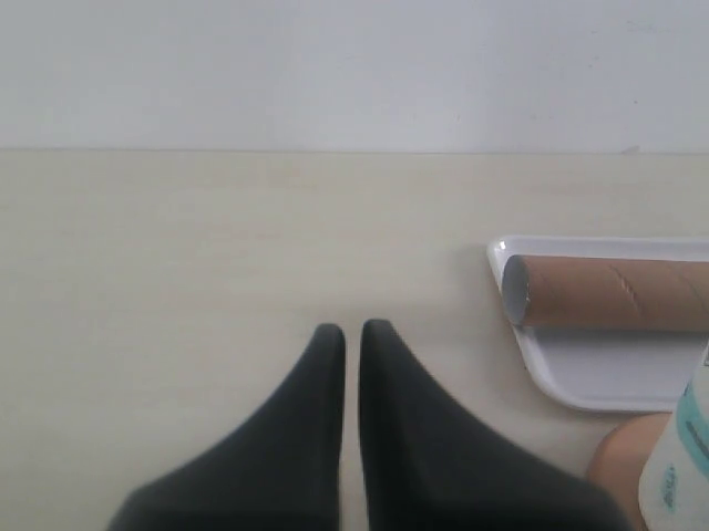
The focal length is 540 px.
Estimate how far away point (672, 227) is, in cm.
53.2
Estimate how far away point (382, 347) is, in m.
0.102
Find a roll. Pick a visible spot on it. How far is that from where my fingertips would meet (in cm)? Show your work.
Where the fingertips would meet: pixel (359, 385), depth ≈ 12.0 cm
Roll: pixel (614, 293), depth ≈ 37.5 cm
Forward = object depth − fingertip depth = 37.5 − 12.0 = 25.5 cm
Right of the fingertips ≈ 17.7 cm
Down from the fingertips ≈ 0.4 cm
Distance = √(forward² + right² + down²) = √(25.5² + 17.7² + 0.4²) = 31.0 cm
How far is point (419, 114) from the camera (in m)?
0.656
